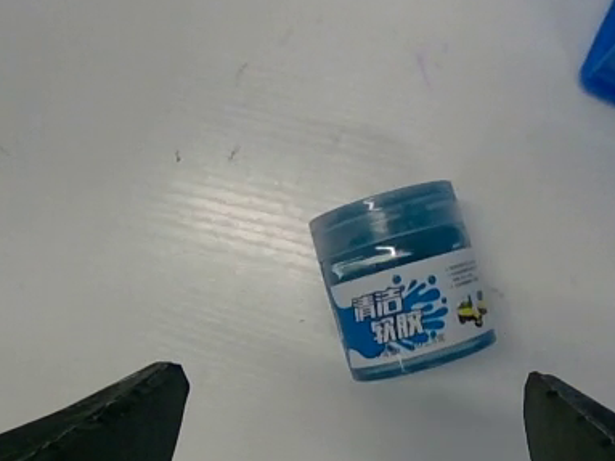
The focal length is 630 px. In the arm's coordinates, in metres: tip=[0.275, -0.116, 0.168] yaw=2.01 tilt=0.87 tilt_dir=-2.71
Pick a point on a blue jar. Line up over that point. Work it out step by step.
Blue jar: pixel (405, 291)
Spot straight below the gripper: (358, 352)
Offset right in the image ≈ 0.018 m
Offset up in the image ≈ 0.024 m
Image right, in the arm's axes = (cos(yaw), sin(yaw)) = (cos(2.01), sin(2.01)) = (-0.425, 0.905)
Image up, in the arm's axes = (-sin(yaw), cos(yaw)) = (-0.905, -0.425)
Move = offset right × image right + offset up × image up = 0.018 × (-0.425, 0.905) + 0.024 × (-0.905, -0.425) = (-0.029, 0.006) m
Goal = tip + move = (0.275, -0.116) + (-0.029, 0.006) = (0.246, -0.110) m
Length of the move = √((-0.029)² + 0.006²) = 0.030 m
Lined up already (within 0.02 m)? 0.030 ≥ 0.02, so no
